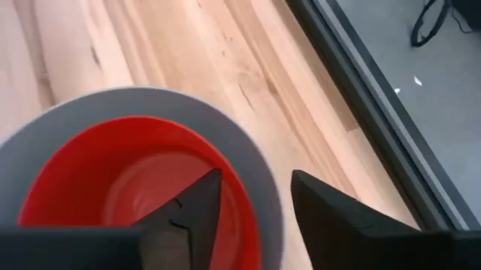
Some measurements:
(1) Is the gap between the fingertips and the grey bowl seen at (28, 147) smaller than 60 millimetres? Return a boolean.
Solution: False
